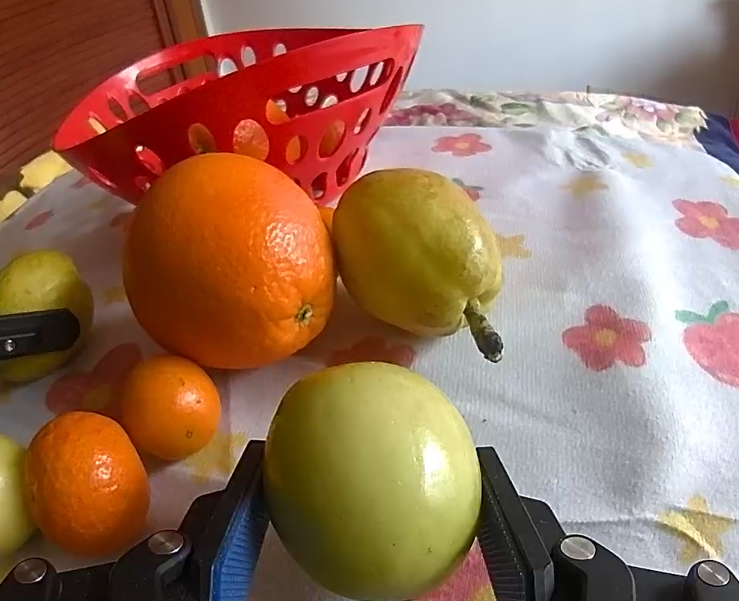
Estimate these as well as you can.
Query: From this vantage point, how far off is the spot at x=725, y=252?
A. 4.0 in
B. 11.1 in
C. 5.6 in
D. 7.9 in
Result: D. 7.9 in
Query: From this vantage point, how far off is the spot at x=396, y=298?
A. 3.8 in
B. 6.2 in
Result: B. 6.2 in
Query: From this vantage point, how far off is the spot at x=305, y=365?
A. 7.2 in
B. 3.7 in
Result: A. 7.2 in
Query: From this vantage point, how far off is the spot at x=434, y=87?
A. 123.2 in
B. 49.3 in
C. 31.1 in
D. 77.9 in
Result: D. 77.9 in
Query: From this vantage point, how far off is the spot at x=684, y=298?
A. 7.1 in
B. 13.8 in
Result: A. 7.1 in
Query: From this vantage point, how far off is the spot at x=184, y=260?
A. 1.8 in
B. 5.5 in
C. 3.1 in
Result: B. 5.5 in
